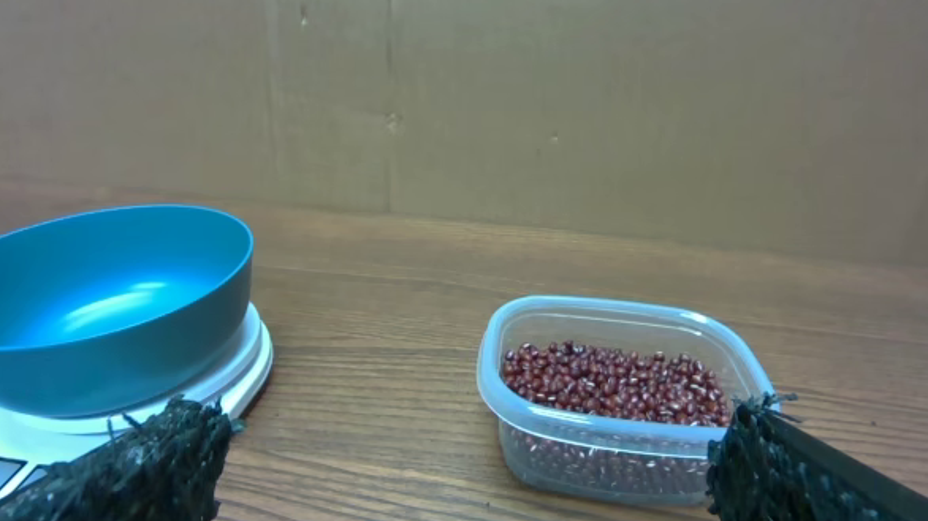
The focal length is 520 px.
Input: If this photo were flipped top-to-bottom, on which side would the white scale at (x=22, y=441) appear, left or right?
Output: Left
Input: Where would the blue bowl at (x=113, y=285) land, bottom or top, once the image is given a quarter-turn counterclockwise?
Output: Bottom
